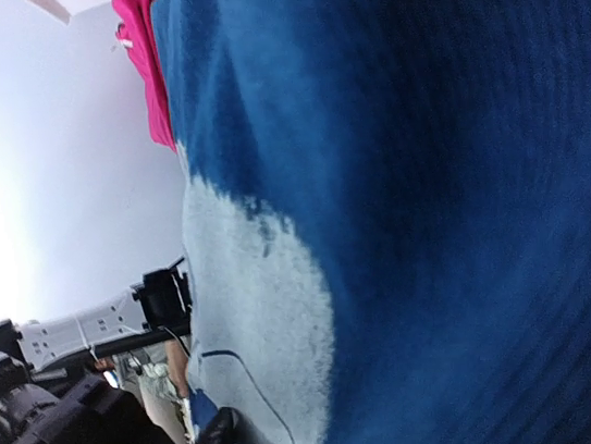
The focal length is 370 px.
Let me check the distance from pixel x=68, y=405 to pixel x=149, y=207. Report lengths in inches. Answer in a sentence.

The vector from pixel x=68, y=405 to pixel x=149, y=207 has a length of 24.5 in.

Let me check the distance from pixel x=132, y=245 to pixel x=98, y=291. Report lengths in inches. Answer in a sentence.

The vector from pixel x=132, y=245 to pixel x=98, y=291 has a length of 5.5 in.

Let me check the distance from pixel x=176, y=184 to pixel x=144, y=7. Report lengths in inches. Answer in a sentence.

The vector from pixel x=176, y=184 to pixel x=144, y=7 has a length of 16.3 in.

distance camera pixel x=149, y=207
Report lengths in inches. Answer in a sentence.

In camera coordinates, pixel x=149, y=207 has a depth of 28.1 in.

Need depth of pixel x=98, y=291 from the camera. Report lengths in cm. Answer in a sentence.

In this image, the depth of pixel x=98, y=291 is roughly 73.9 cm.

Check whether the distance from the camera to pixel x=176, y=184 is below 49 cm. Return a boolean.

false

